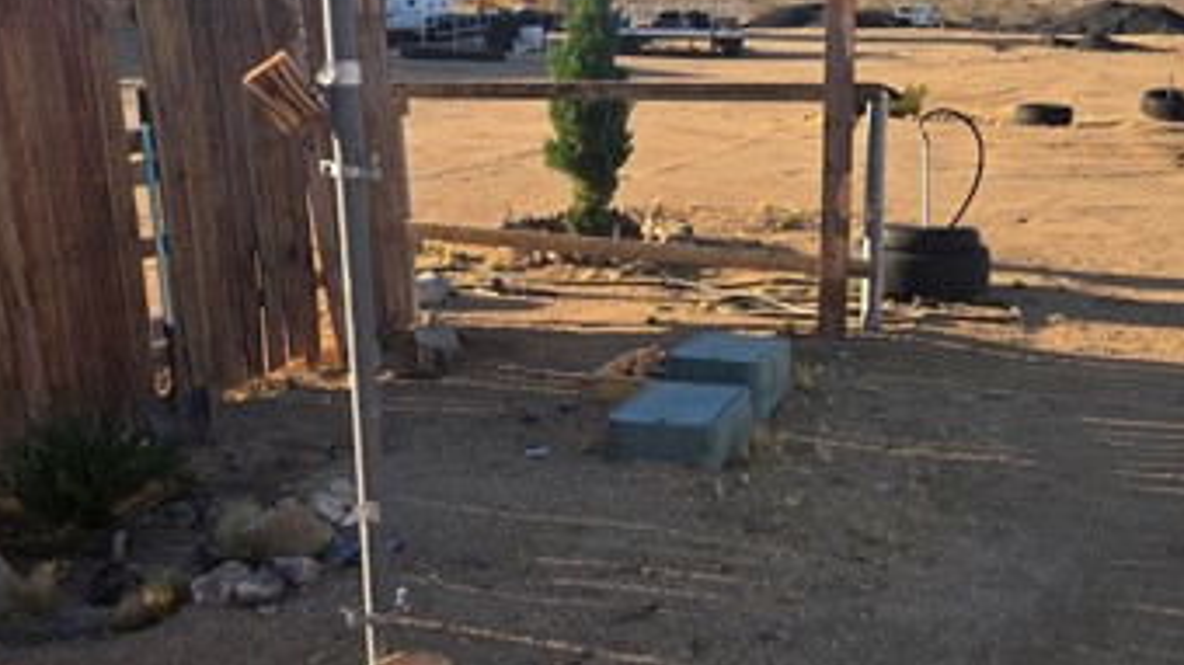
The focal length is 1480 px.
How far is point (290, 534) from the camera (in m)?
4.280
